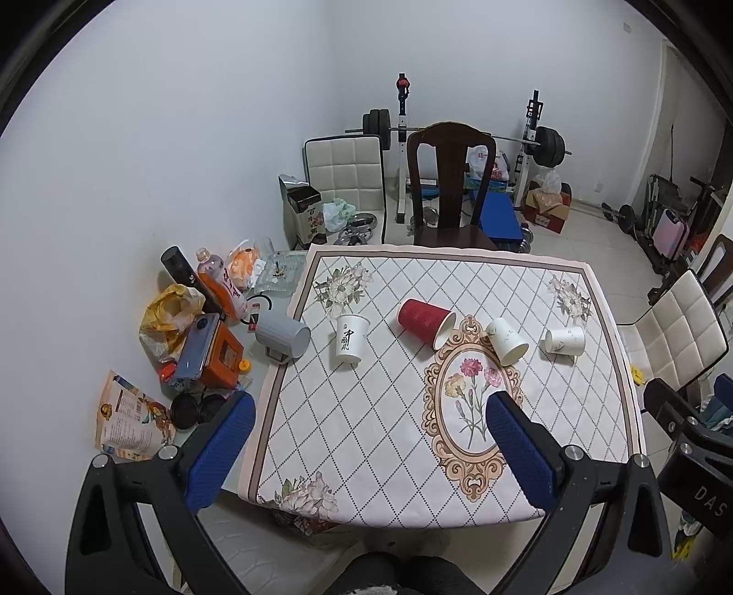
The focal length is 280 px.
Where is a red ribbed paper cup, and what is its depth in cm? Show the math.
Pixel: (431, 323)
Edges: (415, 335), (436, 306)
Size in pixels = √((436 − 415)² + (335 − 306)²) = 36 px
True size ≈ 7.6 cm
Depth = focal length × true size ÷ size in pixels = 280 × 7.6 ÷ 36 = 59.1 cm
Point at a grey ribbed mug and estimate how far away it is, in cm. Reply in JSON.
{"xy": [286, 338], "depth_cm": 57.3}
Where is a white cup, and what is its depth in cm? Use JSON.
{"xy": [507, 342], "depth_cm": 53.4}
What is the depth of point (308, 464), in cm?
47.9
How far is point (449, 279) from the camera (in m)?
0.728
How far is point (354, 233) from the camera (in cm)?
136.2
